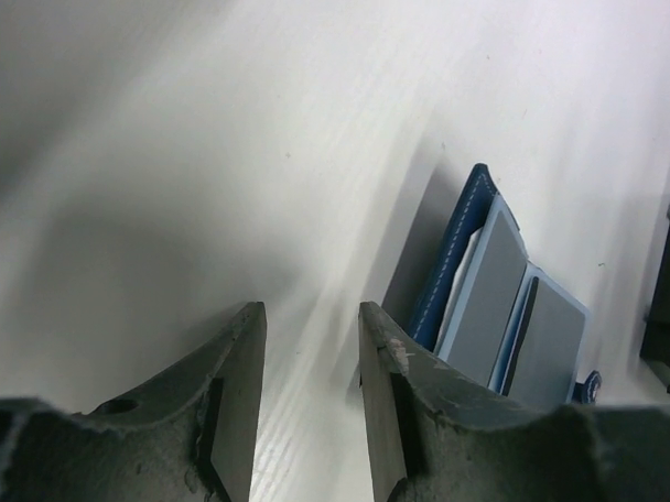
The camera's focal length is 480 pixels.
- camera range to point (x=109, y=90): 12.2 cm
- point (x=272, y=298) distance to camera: 15.4 cm
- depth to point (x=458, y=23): 21.4 cm
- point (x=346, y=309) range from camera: 17.4 cm
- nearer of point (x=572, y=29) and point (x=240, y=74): point (x=240, y=74)
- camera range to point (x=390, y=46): 18.7 cm
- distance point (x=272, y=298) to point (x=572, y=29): 24.9 cm
